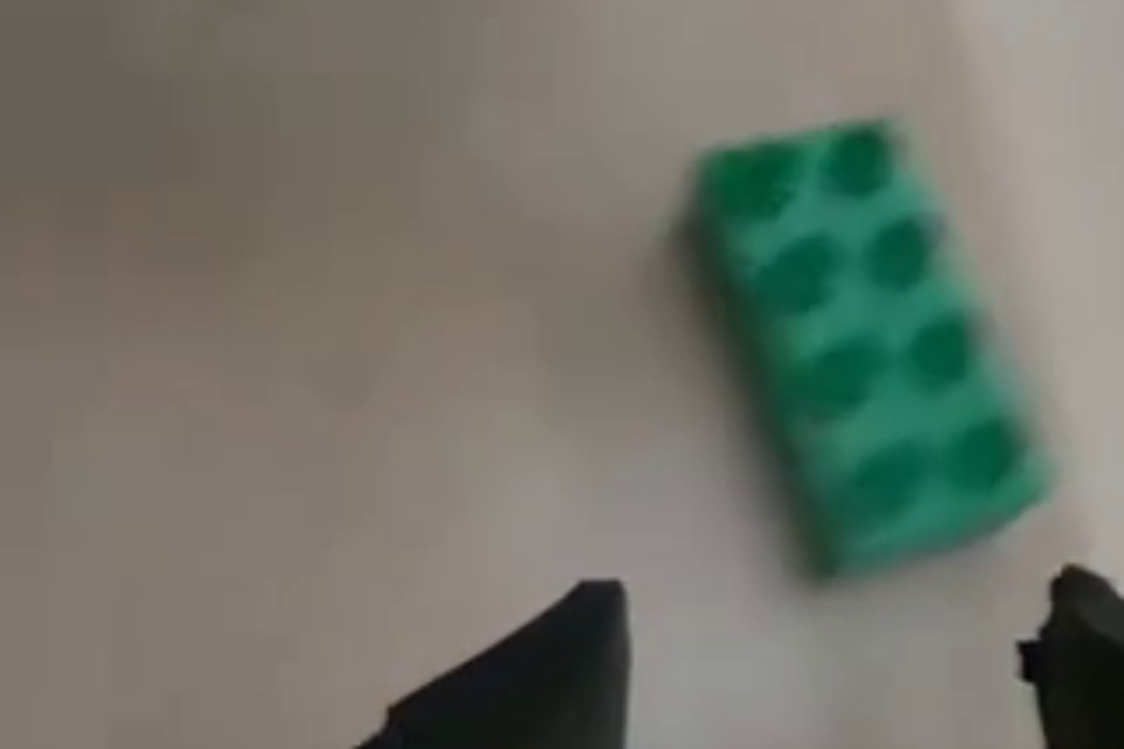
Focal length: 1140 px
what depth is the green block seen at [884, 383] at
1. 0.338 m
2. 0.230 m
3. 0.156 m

3

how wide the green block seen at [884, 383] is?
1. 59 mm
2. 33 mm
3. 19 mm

2

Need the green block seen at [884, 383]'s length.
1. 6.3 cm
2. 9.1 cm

1

